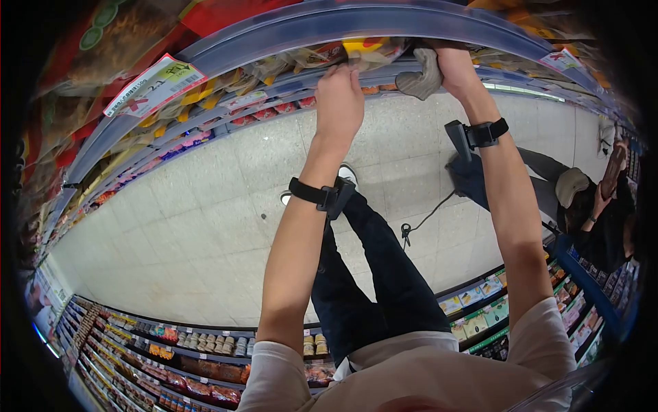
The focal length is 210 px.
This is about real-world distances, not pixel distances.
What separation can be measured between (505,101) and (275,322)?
1.66 m

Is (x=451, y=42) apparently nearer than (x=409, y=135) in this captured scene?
Yes

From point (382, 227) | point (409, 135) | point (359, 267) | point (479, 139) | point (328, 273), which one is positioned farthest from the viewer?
point (359, 267)

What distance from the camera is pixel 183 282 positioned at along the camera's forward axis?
4.791ft

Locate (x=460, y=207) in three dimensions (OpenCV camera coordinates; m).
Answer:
(0.908, 0.023, 1.304)

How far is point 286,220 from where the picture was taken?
0.961 ft

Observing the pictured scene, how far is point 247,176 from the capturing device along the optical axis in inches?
44.48

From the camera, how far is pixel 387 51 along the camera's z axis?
0.21 m

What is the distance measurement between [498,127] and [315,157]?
28.3cm

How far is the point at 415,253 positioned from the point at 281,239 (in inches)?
54.68

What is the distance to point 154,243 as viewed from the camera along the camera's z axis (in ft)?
4.16

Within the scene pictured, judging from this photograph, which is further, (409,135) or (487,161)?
(409,135)

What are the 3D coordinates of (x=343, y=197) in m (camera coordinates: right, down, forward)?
(0.017, -0.012, 0.344)

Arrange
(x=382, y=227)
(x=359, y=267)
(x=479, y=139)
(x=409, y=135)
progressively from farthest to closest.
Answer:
(x=359, y=267)
(x=409, y=135)
(x=382, y=227)
(x=479, y=139)

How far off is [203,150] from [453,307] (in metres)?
2.22

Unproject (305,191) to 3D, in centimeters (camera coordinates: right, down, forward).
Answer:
(-4.0, -1.8, 29.6)

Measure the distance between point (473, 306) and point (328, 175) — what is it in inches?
80.13

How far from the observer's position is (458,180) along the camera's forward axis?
115.4cm

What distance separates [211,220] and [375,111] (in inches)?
48.10

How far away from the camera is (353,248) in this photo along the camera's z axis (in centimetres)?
137.2

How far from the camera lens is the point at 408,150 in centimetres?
114.6

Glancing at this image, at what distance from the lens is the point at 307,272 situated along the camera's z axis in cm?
29.6

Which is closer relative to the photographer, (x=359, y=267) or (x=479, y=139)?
(x=479, y=139)
